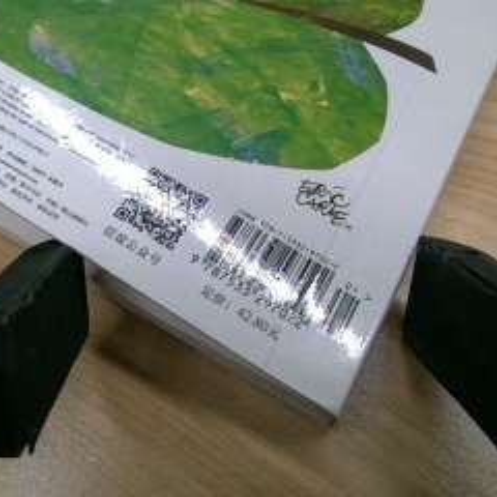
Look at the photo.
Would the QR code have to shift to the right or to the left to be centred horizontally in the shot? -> right
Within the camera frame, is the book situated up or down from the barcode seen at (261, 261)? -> up
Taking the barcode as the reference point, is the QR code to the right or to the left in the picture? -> left
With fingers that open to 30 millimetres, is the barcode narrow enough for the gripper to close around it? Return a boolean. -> true
